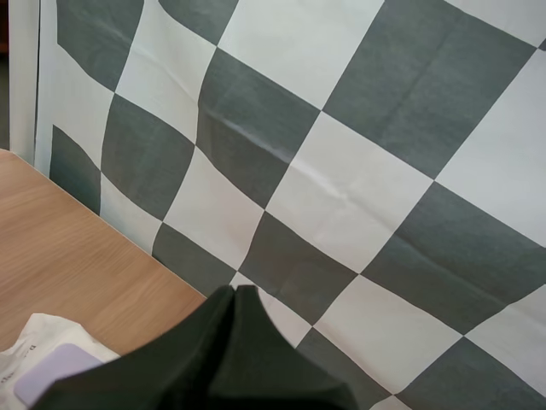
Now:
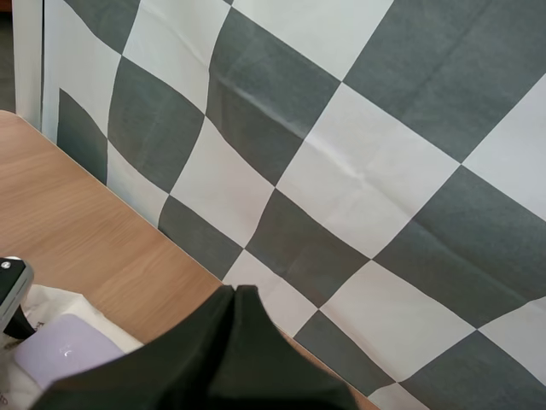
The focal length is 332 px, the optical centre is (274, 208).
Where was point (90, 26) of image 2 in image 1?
[83, 66]
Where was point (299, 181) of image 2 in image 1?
[287, 203]
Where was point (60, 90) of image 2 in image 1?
[54, 126]
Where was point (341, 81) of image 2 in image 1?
[321, 110]
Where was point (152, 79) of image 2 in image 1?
[143, 113]
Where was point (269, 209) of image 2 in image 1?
[259, 231]
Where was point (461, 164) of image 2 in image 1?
[434, 180]
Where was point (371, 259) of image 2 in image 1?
[359, 273]
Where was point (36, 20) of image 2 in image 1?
[31, 62]
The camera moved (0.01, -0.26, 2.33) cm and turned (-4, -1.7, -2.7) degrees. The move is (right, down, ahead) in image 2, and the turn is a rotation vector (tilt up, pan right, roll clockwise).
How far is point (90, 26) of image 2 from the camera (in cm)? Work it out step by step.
Match in image 1: (83, 66)
Lens distortion: small
Corrected for the turn = (83, 66) rotated by (4, 1.7, 2.7) degrees = (97, 31)
Parallax in x = 97 - 90 = 7 px, too small to triangulate
Depth by eye: about 50.6 cm
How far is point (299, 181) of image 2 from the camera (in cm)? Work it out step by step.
Match in image 1: (287, 203)
Lens distortion: small
Corrected for the turn = (287, 203) rotated by (4, 1.7, 2.7) degrees = (298, 181)
Parallax in x = 298 - 299 = -1 px, too small to triangulate
Depth by eye: about 43.1 cm
